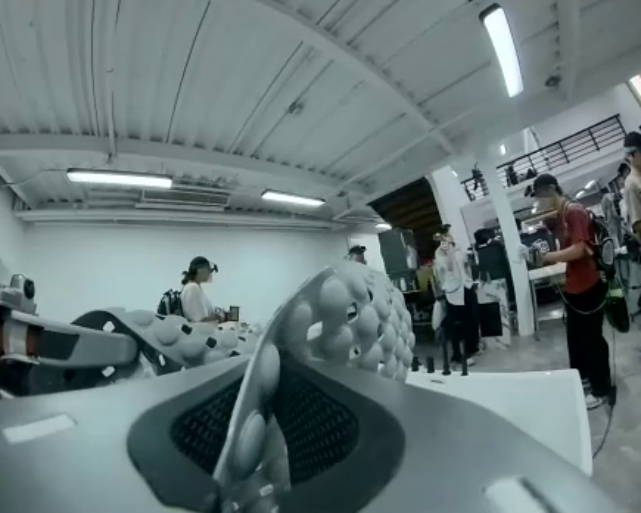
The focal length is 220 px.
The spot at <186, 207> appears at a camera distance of 289.1 cm.
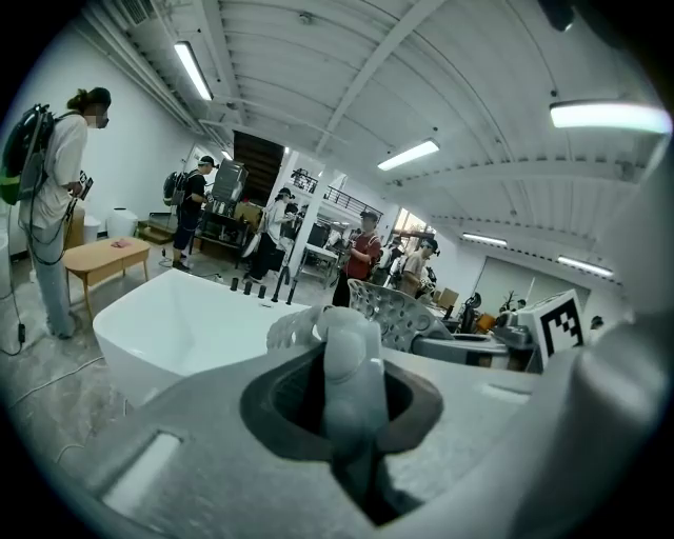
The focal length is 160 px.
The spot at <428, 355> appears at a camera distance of 14.4 cm.
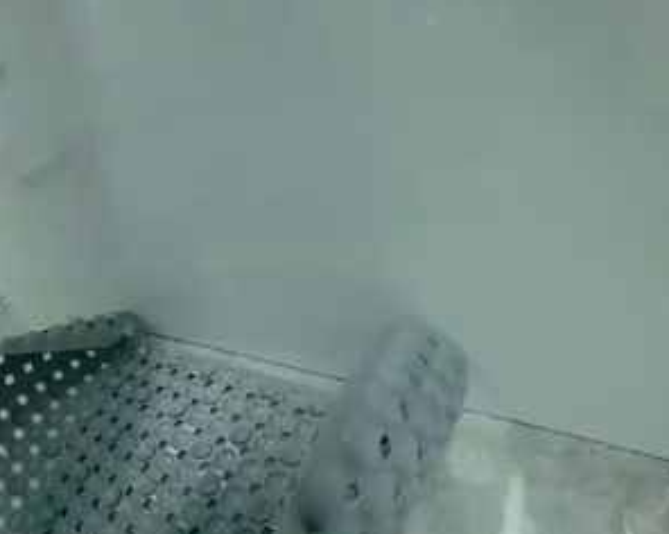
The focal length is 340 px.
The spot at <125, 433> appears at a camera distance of 28.3 cm.
